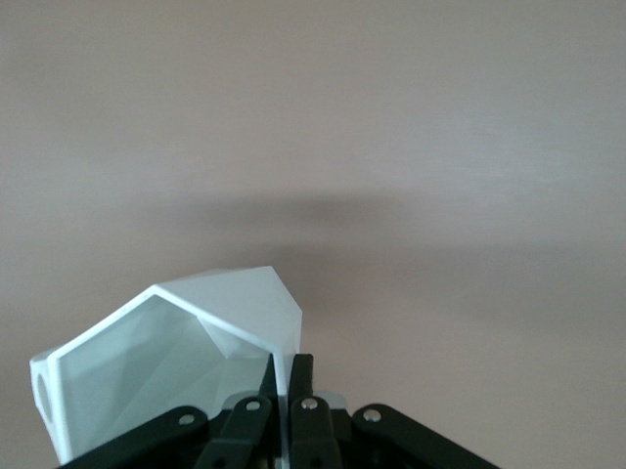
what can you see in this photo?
a pale, hollow faceted object, a black gripper and a plain beige-grey surface.
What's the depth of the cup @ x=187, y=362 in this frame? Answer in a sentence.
It's about 0.197 metres away.
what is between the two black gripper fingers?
the edge of the pale faceted object
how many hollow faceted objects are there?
there's just one.
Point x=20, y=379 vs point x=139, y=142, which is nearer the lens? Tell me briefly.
Should be point x=139, y=142.
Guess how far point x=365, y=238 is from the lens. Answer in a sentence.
The depth is 0.367 metres.
